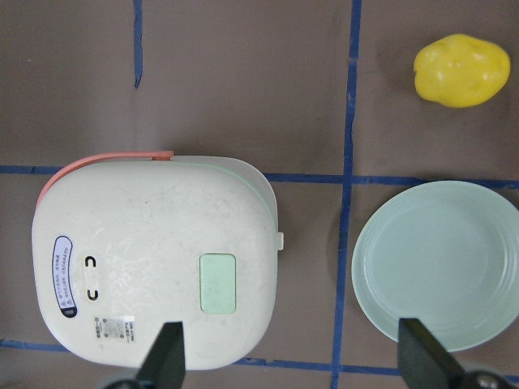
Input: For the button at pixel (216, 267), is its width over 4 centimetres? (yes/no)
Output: no
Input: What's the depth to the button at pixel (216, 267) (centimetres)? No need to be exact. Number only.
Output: 27
